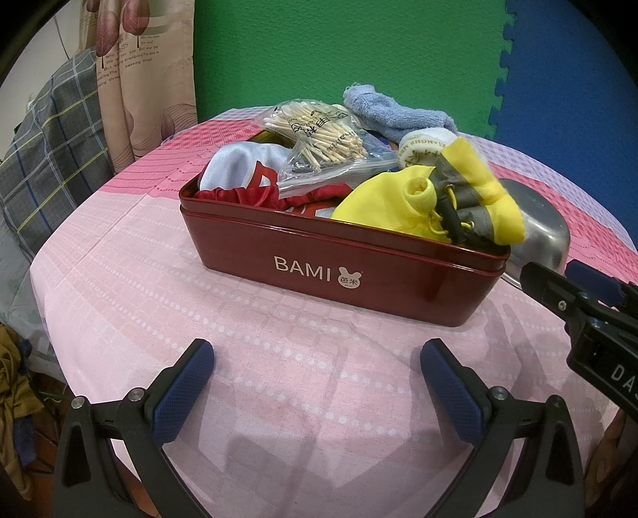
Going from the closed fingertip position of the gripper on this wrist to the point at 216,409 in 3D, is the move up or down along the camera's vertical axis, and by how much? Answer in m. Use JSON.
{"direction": "down", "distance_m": 0.025}

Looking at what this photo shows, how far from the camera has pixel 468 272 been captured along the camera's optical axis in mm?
85

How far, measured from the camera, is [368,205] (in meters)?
0.102

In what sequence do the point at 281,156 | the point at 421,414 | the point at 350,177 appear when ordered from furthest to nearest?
the point at 281,156 > the point at 350,177 > the point at 421,414

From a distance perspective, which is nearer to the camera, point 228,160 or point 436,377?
point 436,377

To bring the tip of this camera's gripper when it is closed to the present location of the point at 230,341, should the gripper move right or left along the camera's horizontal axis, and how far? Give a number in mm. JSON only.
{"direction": "left", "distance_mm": 42}

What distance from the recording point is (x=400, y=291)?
0.349ft

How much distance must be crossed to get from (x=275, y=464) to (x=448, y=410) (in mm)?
70

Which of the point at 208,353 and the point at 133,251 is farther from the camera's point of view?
the point at 133,251

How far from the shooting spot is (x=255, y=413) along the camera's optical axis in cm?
8.8

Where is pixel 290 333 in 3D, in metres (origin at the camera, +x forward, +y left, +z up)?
(0.114, 0.013, -0.030)

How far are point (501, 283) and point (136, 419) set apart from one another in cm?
20.3

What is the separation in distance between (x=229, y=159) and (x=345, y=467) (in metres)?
0.167

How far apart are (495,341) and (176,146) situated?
479mm

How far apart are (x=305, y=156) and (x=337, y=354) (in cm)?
11.1

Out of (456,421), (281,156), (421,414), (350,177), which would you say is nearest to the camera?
(456,421)

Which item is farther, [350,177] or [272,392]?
[350,177]

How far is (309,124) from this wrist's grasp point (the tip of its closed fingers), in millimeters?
131

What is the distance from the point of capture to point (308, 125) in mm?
140

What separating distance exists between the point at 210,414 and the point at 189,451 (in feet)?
0.069

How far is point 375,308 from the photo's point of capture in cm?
12.0

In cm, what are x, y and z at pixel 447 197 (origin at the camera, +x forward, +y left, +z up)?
(8.1, -4.9, 2.8)

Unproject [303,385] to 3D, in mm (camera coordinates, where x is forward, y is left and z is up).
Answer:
(97, 6, -49)

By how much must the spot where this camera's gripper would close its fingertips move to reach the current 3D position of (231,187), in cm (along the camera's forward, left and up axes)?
(0.2, 5.1, 8.4)

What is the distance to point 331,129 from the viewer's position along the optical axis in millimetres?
133

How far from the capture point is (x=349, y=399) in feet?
0.303

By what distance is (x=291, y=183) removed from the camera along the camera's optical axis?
11.5cm
